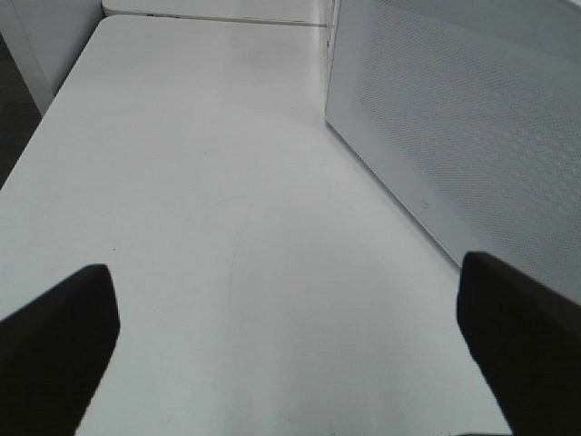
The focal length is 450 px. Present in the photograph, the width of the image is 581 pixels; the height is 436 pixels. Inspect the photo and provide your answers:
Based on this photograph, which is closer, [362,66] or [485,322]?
[485,322]

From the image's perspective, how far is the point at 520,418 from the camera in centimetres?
9.8

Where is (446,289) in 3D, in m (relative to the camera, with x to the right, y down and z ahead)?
(0.143, 0.083, 0.410)

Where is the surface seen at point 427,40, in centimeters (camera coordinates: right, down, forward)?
(10.7, -12.3, 35.1)

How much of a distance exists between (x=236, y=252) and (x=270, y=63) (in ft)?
1.053

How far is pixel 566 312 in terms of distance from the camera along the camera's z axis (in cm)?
8.7

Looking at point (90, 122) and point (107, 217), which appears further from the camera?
point (90, 122)

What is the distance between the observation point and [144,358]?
358 mm

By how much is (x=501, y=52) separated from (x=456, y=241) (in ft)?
0.591

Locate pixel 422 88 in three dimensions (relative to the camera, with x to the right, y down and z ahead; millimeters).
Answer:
(111, -91, 375)

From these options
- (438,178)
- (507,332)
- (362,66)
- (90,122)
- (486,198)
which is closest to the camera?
(507,332)

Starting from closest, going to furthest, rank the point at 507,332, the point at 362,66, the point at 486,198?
the point at 507,332, the point at 486,198, the point at 362,66

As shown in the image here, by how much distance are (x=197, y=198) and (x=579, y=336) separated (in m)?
0.416

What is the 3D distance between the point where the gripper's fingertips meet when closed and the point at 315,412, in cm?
25.2

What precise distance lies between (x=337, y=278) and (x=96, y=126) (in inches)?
13.30

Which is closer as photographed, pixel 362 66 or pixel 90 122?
pixel 362 66

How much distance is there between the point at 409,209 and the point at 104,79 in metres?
0.426

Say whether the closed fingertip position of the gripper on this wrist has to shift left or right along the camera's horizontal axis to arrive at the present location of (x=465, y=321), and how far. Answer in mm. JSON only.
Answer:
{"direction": "right", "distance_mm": 47}

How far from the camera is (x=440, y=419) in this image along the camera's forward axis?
33.8 centimetres

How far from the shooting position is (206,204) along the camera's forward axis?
0.463 meters

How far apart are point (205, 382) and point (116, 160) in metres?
0.271

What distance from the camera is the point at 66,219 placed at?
17.49 inches

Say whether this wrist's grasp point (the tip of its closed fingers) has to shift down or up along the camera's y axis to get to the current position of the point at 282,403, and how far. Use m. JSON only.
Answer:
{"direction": "down", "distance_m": 0.123}

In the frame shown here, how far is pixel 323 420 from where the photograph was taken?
33.4 centimetres

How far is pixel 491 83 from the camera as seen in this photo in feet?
1.024

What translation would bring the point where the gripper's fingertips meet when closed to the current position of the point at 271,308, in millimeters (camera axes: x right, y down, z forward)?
(-15, 64, 270)

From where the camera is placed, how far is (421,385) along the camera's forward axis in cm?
35.3
